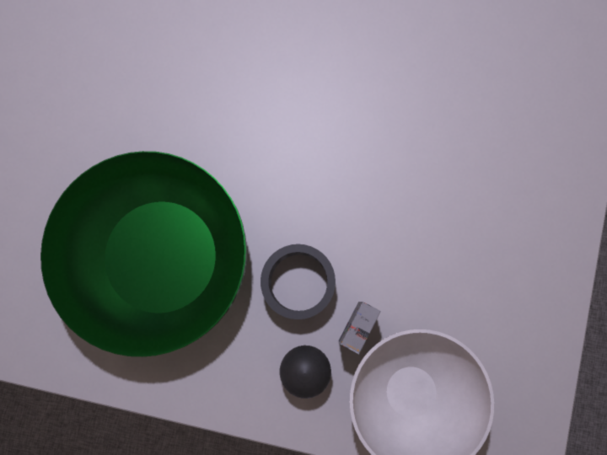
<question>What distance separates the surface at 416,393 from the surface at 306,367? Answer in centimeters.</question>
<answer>Roughly 16.1 cm.</answer>
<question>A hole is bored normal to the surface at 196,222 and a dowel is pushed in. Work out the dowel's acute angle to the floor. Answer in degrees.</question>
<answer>Roughly 90°.</answer>
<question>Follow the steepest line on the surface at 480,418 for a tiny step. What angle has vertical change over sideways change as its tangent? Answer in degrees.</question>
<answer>Roughly 74°.</answer>
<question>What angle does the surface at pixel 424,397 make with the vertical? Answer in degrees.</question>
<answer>Roughly 90°.</answer>
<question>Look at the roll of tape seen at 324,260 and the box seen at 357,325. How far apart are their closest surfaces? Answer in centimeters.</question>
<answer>Roughly 3.5 cm.</answer>
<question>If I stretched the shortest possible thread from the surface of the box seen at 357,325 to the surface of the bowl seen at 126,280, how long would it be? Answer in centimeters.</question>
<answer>Roughly 14.1 cm.</answer>
